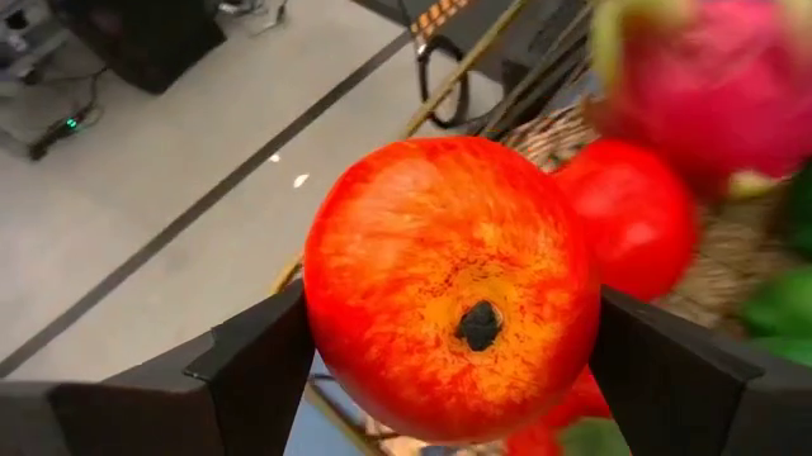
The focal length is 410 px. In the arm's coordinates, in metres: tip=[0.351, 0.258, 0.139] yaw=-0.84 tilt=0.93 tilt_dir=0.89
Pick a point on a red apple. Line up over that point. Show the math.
Red apple: at (452, 285)
Where the gripper would land: (447, 303)
Gap right in the picture ≈ 0.005 m
Gap up in the picture ≈ -0.008 m, after correcting for the viewing angle (in raw pixels, the point is above the landing spot)
Picture right, in the arm's axes = (cos(yaw), sin(yaw)) = (cos(-0.84), sin(-0.84)) = (0.667, -0.745)
Picture up, in the arm's axes = (-sin(yaw), cos(yaw)) = (0.745, 0.667)
Move = gap right × picture right + gap up × picture up = 0.005 × (0.667, -0.745) + (-0.008) × (0.745, 0.667) = (-0.003, -0.009) m
Target = tip + move = (0.351, 0.258) + (-0.003, -0.009) = (0.348, 0.249) m
Distance to move = √((-0.003)² + (-0.009)²) = 0.009 m
Already lined up (within 0.02 m)? 0.009 < 0.02, so yes
